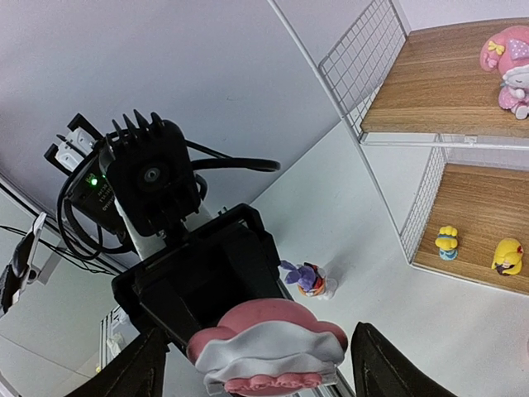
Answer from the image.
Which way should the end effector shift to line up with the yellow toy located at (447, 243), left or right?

Right, that's it.

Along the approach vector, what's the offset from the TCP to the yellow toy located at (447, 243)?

7.0 inches forward.

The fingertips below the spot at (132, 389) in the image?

No.

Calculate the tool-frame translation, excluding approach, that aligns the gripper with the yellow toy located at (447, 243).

Move 9.3 inches right and 3.6 inches down.

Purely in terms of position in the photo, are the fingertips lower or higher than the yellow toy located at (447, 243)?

The fingertips are lower in the photo.

